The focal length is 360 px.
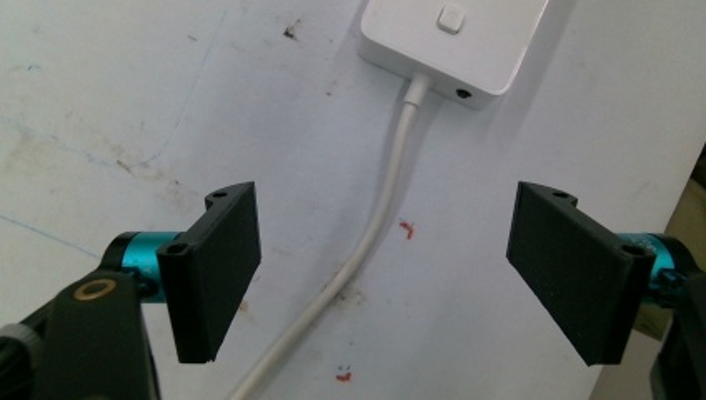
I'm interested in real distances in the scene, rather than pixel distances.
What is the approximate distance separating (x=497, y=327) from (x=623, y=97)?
159 mm

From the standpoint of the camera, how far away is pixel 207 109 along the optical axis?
0.214 m

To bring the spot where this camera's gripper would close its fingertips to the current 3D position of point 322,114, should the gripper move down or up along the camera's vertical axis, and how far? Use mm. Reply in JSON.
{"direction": "up", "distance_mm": 59}

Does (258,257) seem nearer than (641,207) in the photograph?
Yes

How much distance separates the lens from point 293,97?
215 millimetres

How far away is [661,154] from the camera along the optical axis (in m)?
0.218

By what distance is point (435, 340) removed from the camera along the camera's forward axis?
218mm

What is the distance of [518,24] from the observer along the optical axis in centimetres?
18.8

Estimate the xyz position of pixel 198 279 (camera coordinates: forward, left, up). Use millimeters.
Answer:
(72, 31, -16)

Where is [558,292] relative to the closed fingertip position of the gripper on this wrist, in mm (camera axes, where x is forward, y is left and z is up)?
(-26, -40, -15)

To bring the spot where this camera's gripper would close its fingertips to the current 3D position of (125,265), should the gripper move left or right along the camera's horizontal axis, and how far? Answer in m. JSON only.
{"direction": "left", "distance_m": 0.058}

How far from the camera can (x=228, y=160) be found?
0.215 meters

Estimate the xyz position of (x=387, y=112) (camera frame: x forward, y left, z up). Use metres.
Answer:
(0.216, -0.020, 0.052)

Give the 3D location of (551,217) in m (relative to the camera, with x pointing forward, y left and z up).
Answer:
(0.090, -0.050, -0.004)

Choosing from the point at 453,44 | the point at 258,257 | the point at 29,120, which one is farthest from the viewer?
the point at 29,120

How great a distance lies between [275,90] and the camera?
21.5 centimetres

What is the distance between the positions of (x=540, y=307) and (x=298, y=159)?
0.562ft

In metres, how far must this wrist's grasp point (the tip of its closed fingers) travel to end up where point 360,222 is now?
0.103

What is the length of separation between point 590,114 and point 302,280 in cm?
20.1

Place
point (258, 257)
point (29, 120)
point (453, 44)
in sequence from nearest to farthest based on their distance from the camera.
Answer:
point (258, 257), point (453, 44), point (29, 120)

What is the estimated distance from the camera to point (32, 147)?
21.3 centimetres

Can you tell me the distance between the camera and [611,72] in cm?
21.7

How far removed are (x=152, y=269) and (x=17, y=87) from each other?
223 millimetres

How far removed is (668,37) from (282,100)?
0.236 meters

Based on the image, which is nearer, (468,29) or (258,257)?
(258,257)

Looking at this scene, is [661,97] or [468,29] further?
[661,97]

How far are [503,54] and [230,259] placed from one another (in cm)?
17.3
